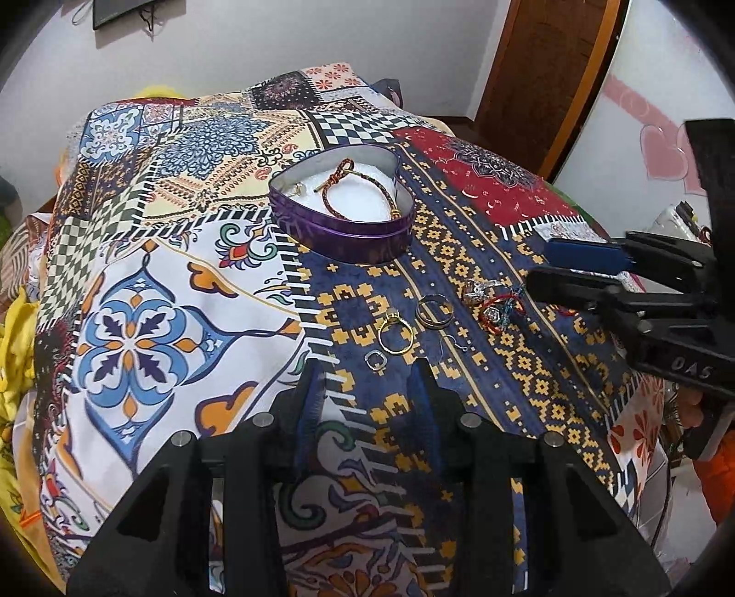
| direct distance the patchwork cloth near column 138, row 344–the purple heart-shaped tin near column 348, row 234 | 129 millimeters. |
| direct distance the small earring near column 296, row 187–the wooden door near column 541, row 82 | 1886 millimeters. |
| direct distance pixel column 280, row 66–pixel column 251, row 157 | 1217 millimeters. |
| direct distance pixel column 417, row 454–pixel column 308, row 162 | 200 millimeters. |
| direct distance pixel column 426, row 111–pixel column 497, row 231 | 1864 millimeters. |
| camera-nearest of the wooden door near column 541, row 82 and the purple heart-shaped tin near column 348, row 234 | The purple heart-shaped tin. |
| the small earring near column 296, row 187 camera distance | 183 millimeters. |
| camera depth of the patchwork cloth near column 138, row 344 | 101 millimeters. |
